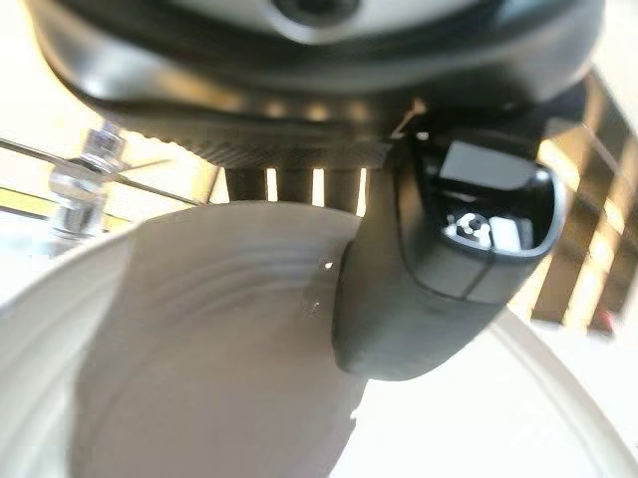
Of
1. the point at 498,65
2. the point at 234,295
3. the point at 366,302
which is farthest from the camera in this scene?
the point at 234,295

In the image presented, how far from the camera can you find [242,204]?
100 millimetres

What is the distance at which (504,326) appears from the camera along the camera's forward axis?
0.110 m

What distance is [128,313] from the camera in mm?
98

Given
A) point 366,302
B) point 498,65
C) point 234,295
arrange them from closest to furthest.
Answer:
point 498,65 → point 366,302 → point 234,295

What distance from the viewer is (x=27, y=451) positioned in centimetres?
7.8

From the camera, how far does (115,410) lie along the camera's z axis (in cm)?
9.3

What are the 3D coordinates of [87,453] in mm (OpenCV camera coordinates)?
(-70, 58, 86)

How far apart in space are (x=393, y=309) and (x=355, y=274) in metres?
0.016

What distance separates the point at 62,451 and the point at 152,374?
0.028 meters

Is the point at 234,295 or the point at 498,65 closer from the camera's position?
the point at 498,65

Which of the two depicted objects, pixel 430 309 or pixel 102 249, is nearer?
pixel 430 309

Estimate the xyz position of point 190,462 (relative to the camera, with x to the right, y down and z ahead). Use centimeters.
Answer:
(-4.4, 6.6, 9.4)

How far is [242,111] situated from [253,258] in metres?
0.055

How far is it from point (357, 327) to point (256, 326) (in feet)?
0.159

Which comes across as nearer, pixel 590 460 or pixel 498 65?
pixel 498 65

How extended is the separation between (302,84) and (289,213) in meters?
0.054

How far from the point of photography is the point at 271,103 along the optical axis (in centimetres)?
6.0

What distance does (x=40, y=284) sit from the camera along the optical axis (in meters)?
0.084

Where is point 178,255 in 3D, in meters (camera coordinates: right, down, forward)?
(-0.050, 0.002, 0.099)

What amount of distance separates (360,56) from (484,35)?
0.018 meters

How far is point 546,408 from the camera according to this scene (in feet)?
0.343

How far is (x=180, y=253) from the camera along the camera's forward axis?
0.099m
